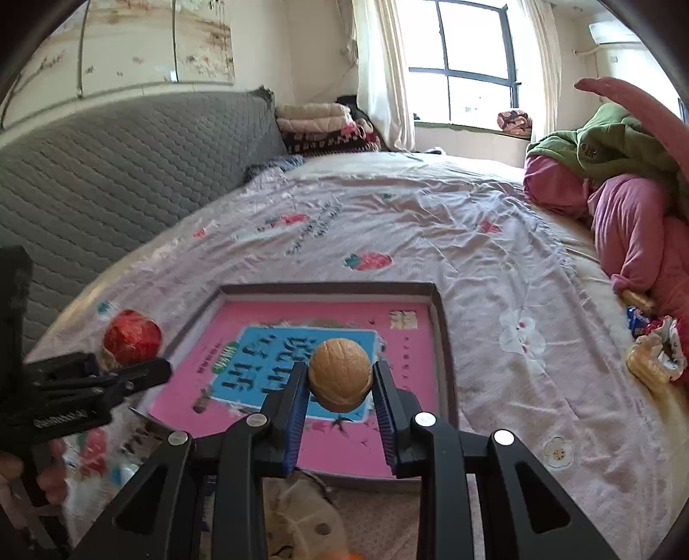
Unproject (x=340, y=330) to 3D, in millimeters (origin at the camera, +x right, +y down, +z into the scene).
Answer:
(-2, 33, 302)

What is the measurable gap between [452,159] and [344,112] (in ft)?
2.782

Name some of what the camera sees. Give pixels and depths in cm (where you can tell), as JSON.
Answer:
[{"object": "cloth pouch", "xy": [301, 517], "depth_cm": 10.9}, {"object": "grey headboard", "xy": [107, 181]}, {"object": "tan walnut", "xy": [340, 374], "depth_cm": 10.4}]

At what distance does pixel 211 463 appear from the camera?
62mm

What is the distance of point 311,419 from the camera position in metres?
0.212

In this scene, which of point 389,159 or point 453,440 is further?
point 389,159

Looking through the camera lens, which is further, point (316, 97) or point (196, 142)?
point (316, 97)

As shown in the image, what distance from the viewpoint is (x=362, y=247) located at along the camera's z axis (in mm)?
458

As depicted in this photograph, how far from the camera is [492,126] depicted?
1.961 meters

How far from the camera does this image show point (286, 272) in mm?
428

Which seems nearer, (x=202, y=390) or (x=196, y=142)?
(x=202, y=390)

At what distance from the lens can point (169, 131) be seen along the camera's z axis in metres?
0.720

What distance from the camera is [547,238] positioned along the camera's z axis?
0.412 m

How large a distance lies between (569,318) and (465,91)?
3.437m

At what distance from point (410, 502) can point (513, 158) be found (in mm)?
3108

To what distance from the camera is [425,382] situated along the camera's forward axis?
228mm

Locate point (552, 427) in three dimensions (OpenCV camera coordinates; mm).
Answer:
(192, 115, 163)

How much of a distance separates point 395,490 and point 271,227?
55.4 cm
